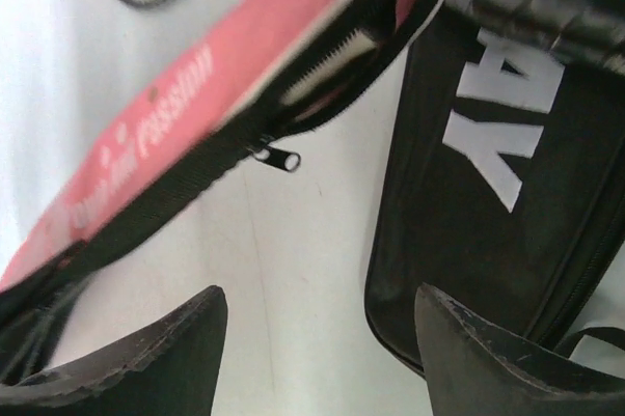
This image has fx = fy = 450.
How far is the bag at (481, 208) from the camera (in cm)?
22.6
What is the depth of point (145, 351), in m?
0.089
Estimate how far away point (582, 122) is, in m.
0.207
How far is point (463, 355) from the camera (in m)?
0.096
